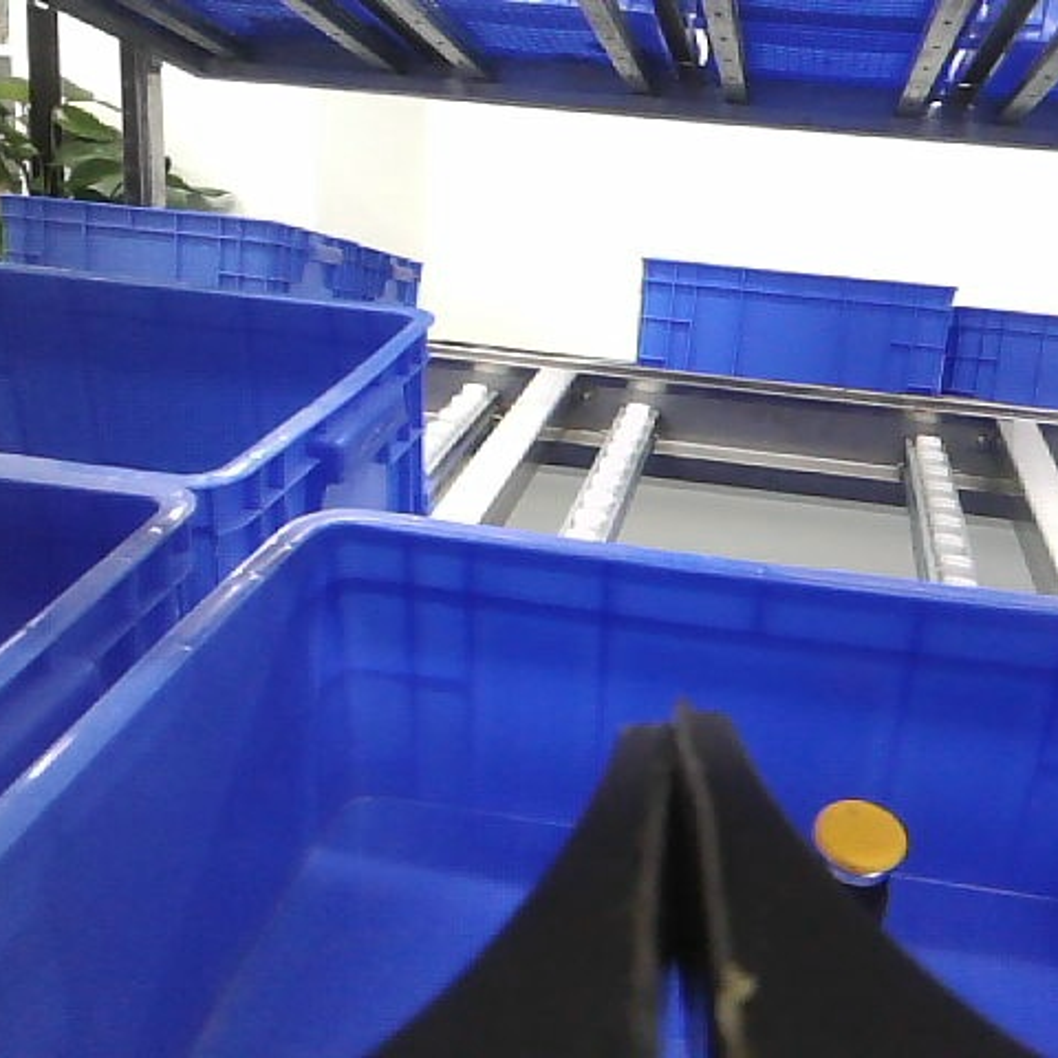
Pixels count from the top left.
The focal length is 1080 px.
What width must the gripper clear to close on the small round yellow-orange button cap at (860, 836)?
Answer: 0.038 meters
